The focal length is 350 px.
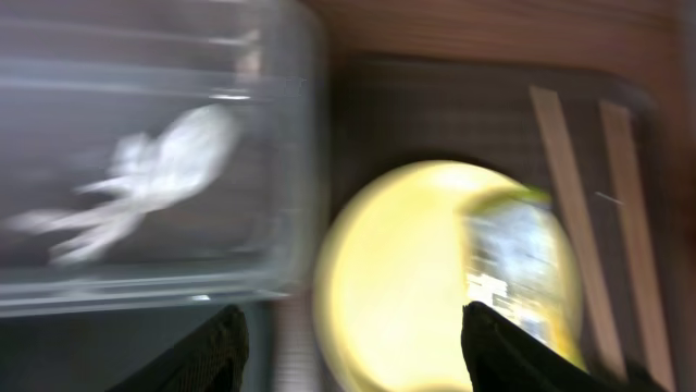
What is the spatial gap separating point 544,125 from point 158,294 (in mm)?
311

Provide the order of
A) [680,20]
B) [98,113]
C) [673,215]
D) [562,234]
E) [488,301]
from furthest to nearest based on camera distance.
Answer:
1. [680,20]
2. [673,215]
3. [562,234]
4. [488,301]
5. [98,113]

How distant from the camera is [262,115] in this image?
243 mm

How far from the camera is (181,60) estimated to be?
0.235 meters

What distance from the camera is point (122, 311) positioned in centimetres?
21.5

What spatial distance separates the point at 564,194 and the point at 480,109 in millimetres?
98

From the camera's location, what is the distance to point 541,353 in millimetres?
69

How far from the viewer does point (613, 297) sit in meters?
0.286

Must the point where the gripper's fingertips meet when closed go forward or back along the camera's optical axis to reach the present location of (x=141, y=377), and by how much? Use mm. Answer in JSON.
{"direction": "back", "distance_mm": 34}

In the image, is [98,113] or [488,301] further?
[488,301]

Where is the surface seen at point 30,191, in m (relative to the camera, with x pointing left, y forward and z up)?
(0.193, 0.211, 0.004)

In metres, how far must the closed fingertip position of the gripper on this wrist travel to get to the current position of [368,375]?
0.165

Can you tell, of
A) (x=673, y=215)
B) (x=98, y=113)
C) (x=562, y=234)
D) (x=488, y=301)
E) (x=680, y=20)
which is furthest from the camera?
(x=680, y=20)

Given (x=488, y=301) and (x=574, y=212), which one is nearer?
(x=488, y=301)

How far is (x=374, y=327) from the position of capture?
24.4cm

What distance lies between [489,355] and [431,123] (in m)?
0.217

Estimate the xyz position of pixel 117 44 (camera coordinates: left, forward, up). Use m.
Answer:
(0.150, 0.225, 0.098)

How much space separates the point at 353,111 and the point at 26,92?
20.4 cm

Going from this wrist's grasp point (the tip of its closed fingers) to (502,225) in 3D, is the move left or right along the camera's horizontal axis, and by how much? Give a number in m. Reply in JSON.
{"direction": "right", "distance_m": 0.106}

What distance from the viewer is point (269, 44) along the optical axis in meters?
0.252

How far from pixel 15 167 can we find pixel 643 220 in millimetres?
461

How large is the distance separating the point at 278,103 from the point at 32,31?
0.496 feet

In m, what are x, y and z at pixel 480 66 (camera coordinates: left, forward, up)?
(-0.103, 0.280, 0.103)

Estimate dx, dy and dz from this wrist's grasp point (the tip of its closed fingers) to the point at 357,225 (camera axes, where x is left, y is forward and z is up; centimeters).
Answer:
(-0.5, 13.8, 1.5)

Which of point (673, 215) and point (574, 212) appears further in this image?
point (673, 215)

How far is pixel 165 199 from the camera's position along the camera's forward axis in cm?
22.6

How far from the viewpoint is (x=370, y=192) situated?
23.5 cm
